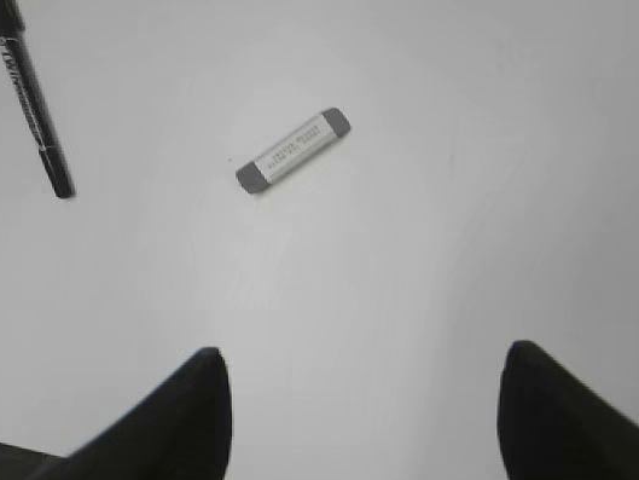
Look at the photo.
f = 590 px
In 3D, how far are the fingertips from the black pen?
A: 8.6 centimeters
B: 13.3 centimeters
C: 32.2 centimeters
D: 20.7 centimeters

C

What's the left-right and up-down distance between where the gripper is pointing and the eraser located at x=314, y=136?
A: right by 2.3 centimeters, up by 0.8 centimeters
B: left by 2.3 centimeters, up by 0.8 centimeters

B

If the gripper moves 9 centimeters in the direction it points, is it still short of the eraser located at x=314, y=136, or not?
A: Yes
B: No

A

